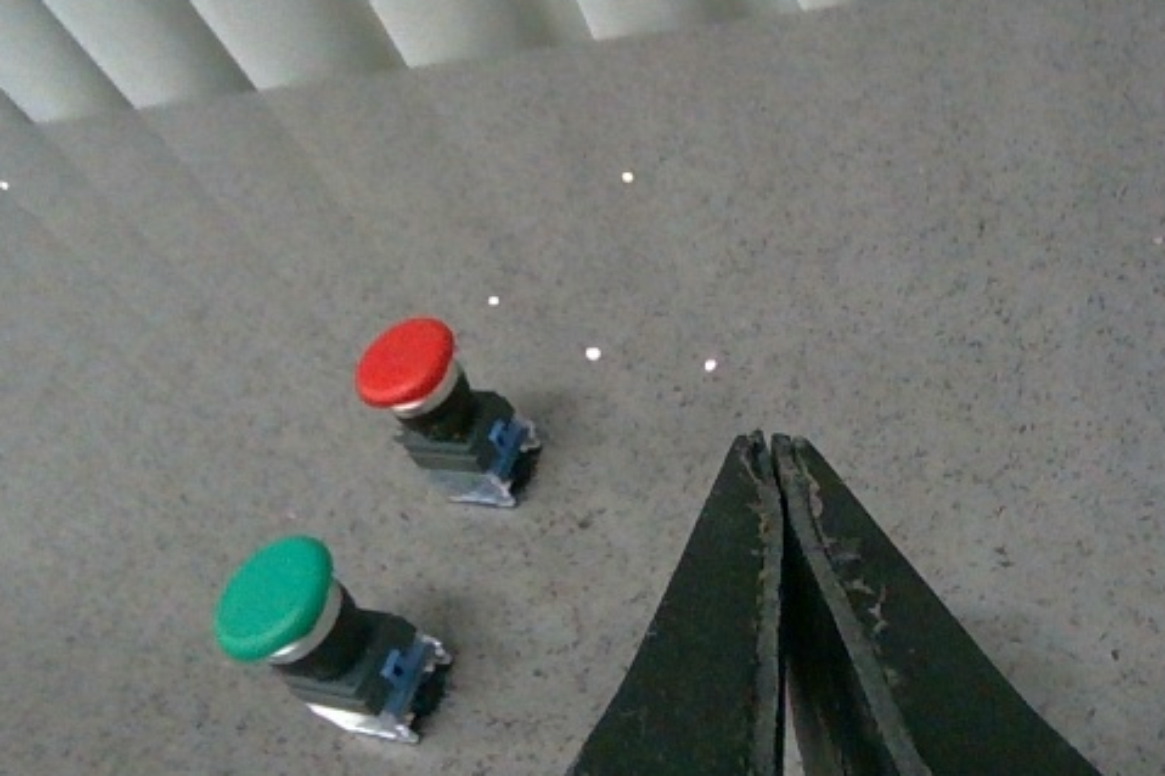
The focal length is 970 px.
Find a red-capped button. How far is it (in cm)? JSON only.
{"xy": [404, 363], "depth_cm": 33.3}
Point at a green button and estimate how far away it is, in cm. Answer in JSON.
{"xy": [276, 594], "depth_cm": 27.7}
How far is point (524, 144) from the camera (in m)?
0.562
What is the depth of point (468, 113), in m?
0.609
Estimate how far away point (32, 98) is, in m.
0.832
